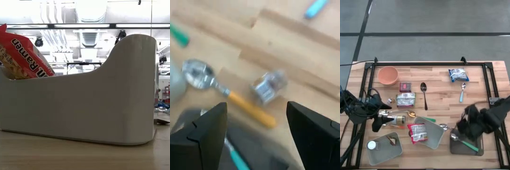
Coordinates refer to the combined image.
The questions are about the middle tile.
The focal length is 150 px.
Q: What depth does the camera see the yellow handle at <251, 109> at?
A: Roughly 0.270 m
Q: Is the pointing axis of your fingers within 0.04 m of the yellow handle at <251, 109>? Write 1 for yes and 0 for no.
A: 0
